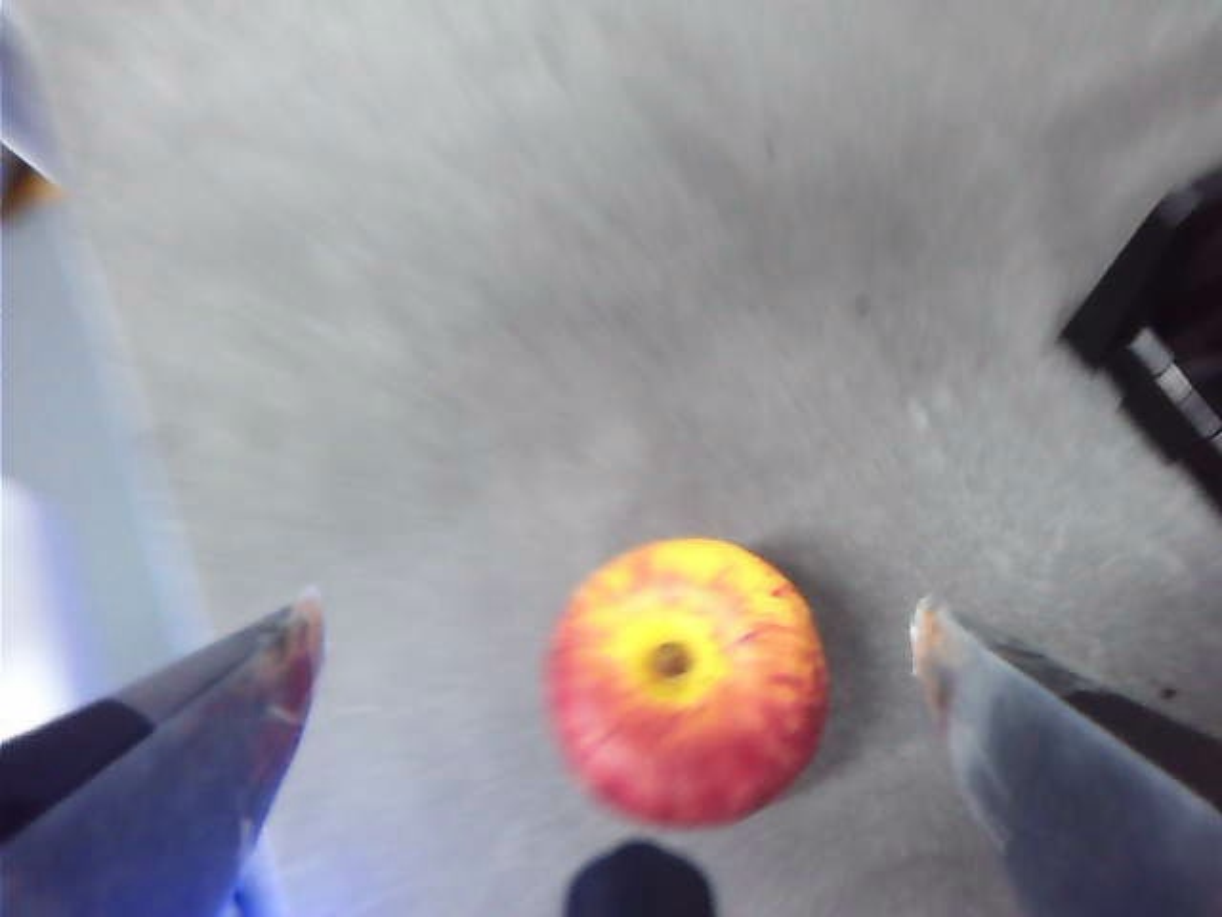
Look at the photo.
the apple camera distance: 193 mm
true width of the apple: 64 mm
